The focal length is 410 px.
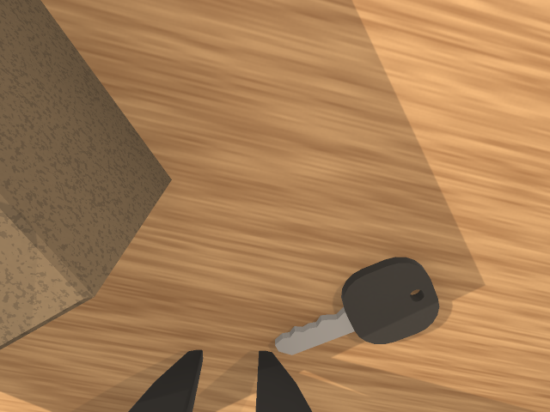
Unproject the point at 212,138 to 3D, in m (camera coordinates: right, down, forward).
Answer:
(-0.015, -0.017, 0.102)

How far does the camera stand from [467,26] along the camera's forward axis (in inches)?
3.66

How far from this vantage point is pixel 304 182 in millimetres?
106

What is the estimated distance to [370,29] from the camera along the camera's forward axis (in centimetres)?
9.3

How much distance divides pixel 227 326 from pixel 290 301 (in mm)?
21

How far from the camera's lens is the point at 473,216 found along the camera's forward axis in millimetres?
111

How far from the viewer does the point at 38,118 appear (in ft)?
0.218

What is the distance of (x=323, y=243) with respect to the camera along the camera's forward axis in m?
0.113

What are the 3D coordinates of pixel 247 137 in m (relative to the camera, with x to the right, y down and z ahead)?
(-0.007, -0.017, 0.102)

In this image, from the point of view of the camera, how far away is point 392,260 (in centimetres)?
11.4

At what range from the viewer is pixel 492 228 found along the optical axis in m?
0.112
